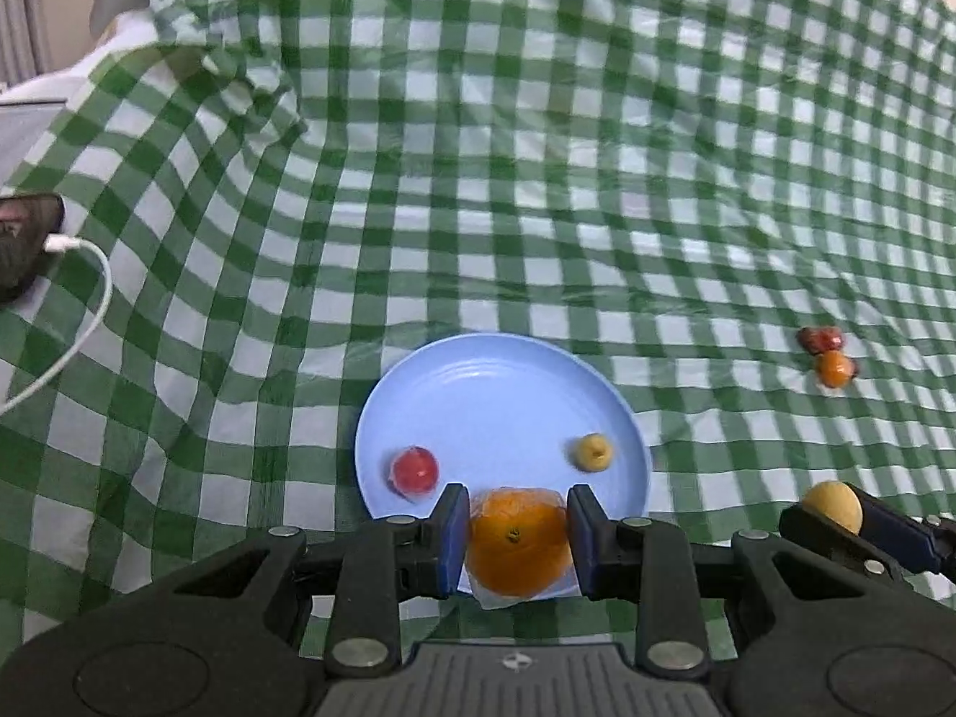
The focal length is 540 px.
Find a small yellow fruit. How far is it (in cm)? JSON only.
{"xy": [831, 498], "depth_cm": 17.9}
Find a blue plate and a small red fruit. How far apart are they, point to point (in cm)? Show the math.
Blue plate: pixel (502, 407), depth ≈ 39.2 cm
Small red fruit: pixel (414, 472), depth ≈ 32.6 cm
Gap across the image ≈ 6.4 cm
Depth gap = 39.2 − 32.6 = 6.6 cm
Straight-line distance = √(gap across the image² + depth gap²) = √(6.4² + 6.6²) = 9.2 cm
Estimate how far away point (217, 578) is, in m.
0.075
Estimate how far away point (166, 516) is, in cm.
25.9
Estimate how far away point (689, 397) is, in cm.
44.0
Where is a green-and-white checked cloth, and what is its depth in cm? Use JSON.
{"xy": [654, 130], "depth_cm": 57.3}
